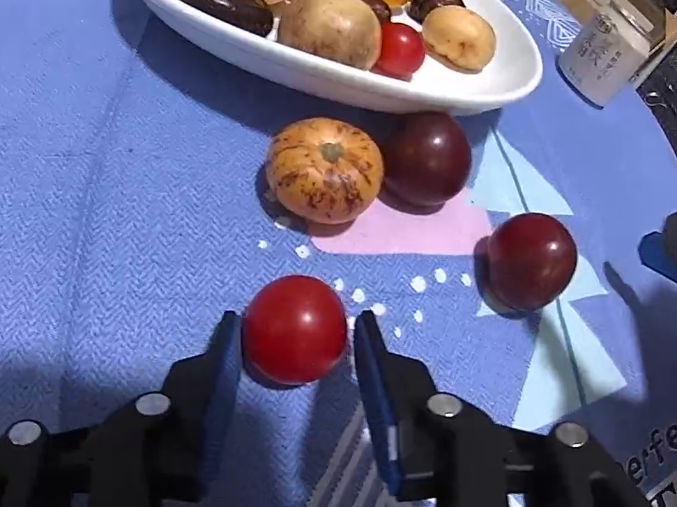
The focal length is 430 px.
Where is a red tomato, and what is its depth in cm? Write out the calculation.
Pixel: (295, 329)
Endpoints: (294, 274), (294, 386)
Size in the image = 386 − 274 = 112 px
Real size ≈ 3.1 cm
Distance = focal length × real size ÷ size in the image = 430 × 3.1 ÷ 112 = 11.9 cm
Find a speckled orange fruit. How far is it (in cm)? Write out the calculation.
Pixel: (325, 170)
Endpoints: (266, 160), (382, 183)
Size in the image = √((382 − 266)² + (183 − 160)²) = 118 px
Real size ≈ 4.0 cm
Distance = focal length × real size ÷ size in the image = 430 × 4.0 ÷ 118 = 14.6 cm
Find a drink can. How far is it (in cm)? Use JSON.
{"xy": [607, 53], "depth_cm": 27.5}
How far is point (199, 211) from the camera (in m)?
0.148
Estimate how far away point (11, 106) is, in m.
0.148
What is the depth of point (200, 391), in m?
0.084
